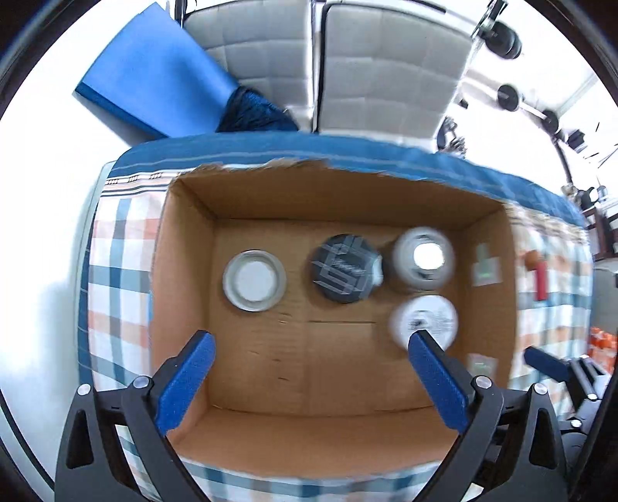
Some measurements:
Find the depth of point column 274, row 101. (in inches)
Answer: 24.2
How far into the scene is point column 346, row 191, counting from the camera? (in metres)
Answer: 0.205
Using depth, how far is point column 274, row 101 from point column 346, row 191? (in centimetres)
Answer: 62.0
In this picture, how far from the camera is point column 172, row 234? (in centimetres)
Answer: 17.5
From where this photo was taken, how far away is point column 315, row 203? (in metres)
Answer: 0.228
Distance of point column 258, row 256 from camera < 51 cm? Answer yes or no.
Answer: Yes
